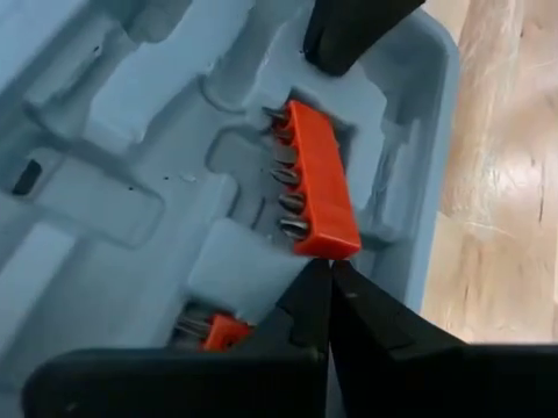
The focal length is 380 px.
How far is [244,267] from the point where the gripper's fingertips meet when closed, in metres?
0.027

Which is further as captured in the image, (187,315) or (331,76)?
(331,76)

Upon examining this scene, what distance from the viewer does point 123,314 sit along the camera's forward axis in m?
0.092

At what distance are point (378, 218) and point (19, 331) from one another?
9.9cm

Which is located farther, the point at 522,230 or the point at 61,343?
the point at 522,230

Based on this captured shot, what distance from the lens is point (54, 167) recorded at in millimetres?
101

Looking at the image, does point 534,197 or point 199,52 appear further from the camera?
point 534,197

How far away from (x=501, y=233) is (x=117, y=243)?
16.0 centimetres

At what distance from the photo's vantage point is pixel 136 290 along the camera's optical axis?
0.095m

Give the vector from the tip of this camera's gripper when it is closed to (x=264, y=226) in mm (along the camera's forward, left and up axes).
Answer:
(4, 20, 15)

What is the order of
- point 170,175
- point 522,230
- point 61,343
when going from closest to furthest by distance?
point 61,343 → point 170,175 → point 522,230

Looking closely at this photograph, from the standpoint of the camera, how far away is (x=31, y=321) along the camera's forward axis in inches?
3.40

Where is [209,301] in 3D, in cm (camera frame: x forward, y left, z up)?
(9.4, 1.7, -2.3)

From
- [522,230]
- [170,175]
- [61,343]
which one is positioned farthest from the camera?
[522,230]

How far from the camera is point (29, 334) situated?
8.6 centimetres

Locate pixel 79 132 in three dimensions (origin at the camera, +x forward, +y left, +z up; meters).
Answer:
(0.099, 0.051, 0.020)

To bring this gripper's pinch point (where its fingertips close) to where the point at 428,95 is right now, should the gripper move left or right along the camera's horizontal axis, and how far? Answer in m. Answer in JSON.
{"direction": "right", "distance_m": 0.044}

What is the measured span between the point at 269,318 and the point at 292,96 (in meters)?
0.081

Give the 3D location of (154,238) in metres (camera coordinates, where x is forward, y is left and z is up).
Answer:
(0.101, 0.033, -0.008)

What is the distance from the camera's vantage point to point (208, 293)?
0.309ft

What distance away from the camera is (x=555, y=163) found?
0.205 meters

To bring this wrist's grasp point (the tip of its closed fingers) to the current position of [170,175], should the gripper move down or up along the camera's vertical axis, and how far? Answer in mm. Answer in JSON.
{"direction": "up", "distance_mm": 29}

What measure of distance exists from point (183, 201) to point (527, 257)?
0.158 meters

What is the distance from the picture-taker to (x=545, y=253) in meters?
0.176

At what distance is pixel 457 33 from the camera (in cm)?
20.7
